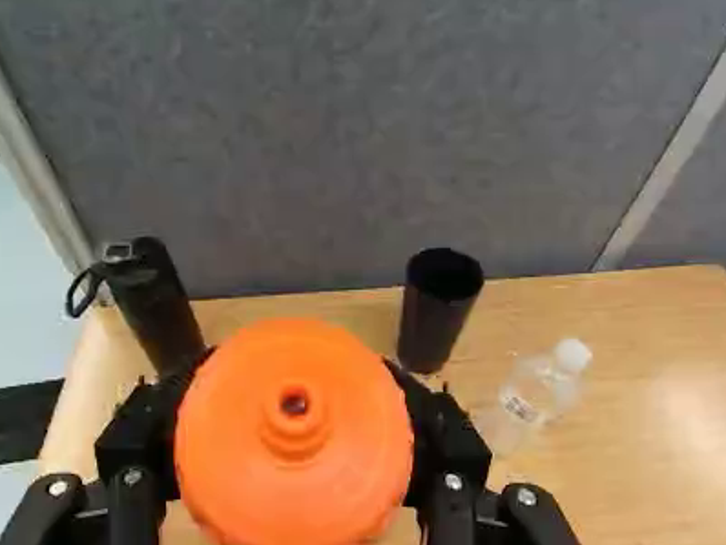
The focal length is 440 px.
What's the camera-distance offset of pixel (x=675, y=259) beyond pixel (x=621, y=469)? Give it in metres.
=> 0.292
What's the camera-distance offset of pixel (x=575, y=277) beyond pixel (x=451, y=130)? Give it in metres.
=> 0.200
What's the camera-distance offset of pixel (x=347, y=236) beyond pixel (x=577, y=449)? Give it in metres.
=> 0.103
